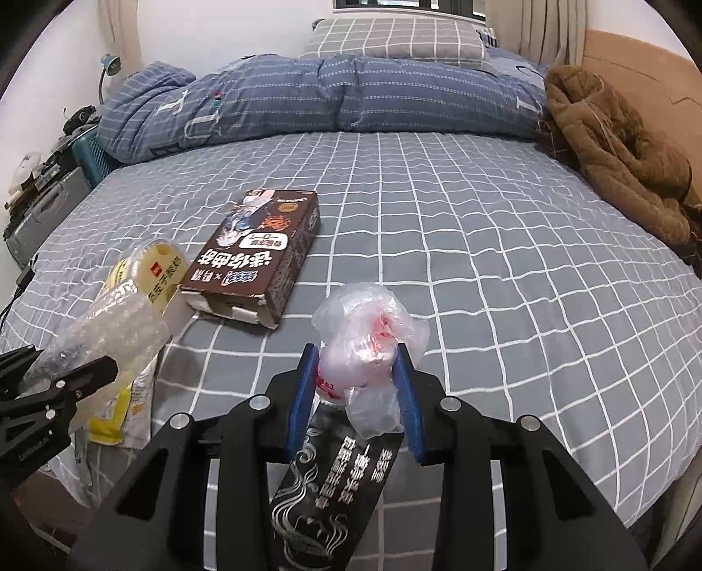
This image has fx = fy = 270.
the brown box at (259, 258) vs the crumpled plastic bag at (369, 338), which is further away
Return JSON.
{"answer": "brown box"}
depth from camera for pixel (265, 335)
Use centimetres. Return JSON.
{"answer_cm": 21.2}
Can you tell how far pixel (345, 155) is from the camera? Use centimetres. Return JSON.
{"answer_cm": 51.5}
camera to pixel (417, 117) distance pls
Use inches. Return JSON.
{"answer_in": 23.1}
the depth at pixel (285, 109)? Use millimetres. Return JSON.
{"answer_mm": 575}
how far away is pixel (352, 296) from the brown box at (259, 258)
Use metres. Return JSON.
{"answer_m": 0.118}
